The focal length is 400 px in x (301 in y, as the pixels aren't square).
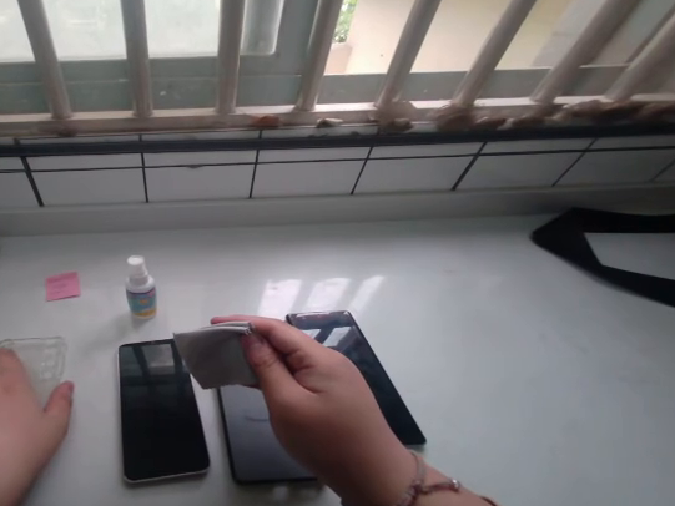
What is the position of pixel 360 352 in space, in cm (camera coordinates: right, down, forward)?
(1.7, 13.2, 46.7)

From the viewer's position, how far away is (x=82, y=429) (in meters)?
0.319

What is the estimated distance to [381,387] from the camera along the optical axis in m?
0.434

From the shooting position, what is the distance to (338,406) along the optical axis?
29.0 cm

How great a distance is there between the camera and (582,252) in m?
0.693

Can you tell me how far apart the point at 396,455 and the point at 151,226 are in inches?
16.61

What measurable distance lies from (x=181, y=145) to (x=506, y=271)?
0.469m

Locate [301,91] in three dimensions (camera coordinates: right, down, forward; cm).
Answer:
(-3.5, -25.7, 47.7)

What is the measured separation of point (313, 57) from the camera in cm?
44.2

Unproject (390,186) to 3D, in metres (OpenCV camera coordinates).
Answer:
(0.072, -0.130, 0.642)

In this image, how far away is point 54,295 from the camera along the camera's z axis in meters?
0.407

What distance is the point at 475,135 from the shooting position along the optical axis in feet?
1.996

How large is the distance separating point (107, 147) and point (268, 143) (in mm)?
206

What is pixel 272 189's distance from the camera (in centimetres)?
57.0

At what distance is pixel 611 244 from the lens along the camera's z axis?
674 mm

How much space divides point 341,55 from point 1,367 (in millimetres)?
2958
